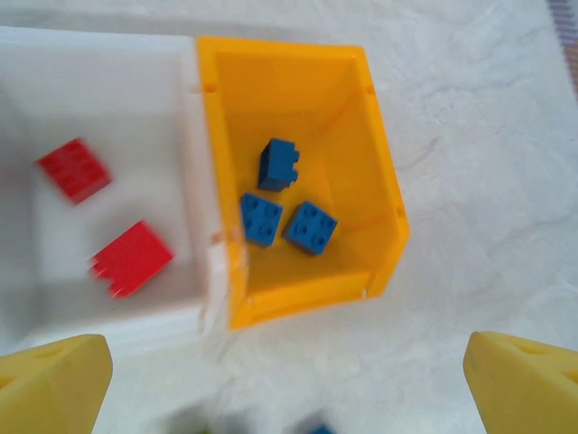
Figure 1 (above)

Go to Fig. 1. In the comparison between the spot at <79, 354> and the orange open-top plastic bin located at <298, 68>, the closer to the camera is the spot at <79, 354>.
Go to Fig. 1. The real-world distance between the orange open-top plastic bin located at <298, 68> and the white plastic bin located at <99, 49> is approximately 125 millimeters.
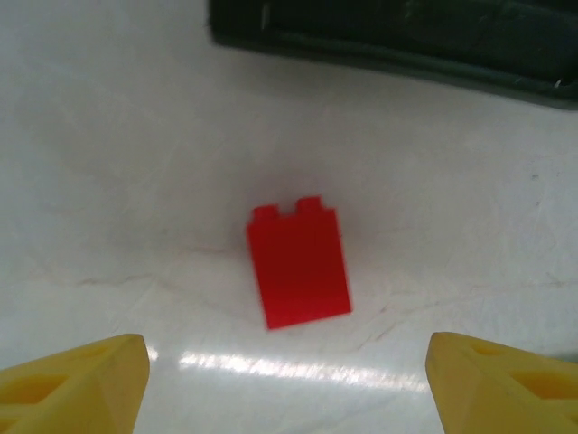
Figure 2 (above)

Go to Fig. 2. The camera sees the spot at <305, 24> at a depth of 95 millimeters.
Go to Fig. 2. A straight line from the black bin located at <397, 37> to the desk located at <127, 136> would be 95 millimeters long.
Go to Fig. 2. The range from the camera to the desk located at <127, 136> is 127 millimeters.
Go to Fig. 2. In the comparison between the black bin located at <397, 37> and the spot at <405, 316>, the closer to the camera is the black bin located at <397, 37>.
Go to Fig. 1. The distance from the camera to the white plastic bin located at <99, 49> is 196 millimeters.
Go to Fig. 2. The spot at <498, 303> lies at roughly 146 millimeters from the camera.
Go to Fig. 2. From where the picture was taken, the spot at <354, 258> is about 139 millimeters away.
